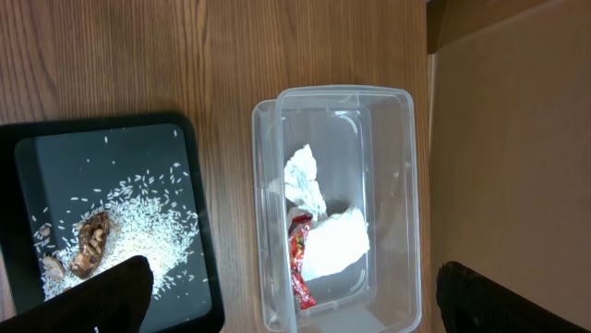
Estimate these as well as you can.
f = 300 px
<question>What's the spacing between the jaw tips and the black tray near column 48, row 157 (centimetres)? A rough figure will do.</question>
<answer>35</answer>
<question>Measured only along the gripper's pointing direction, how far away from the fingertips is the red wrapper near column 302, row 221 (centimetres)? A rough figure will do.</question>
<answer>24</answer>
